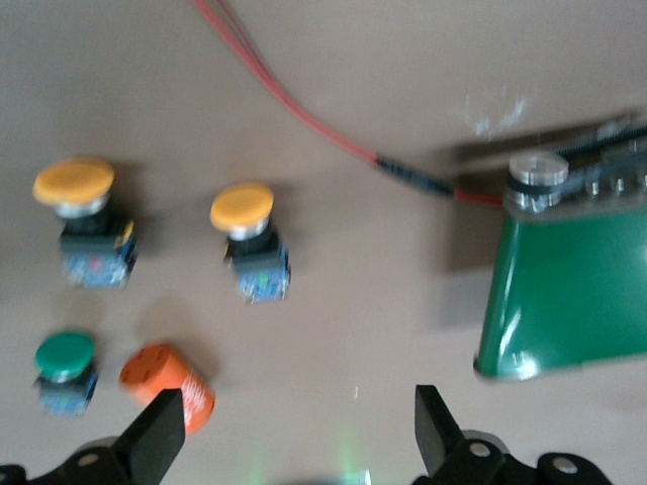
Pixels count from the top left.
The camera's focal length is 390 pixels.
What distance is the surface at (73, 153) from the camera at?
Its depth is about 234 mm.

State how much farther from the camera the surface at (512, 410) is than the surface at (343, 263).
That's about 174 mm.

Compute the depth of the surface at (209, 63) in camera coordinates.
The depth is 210 mm.

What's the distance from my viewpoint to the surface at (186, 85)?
Around 216 mm.

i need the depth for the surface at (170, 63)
Depth: 208 mm.

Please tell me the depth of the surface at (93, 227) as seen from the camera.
It's about 235 mm away.

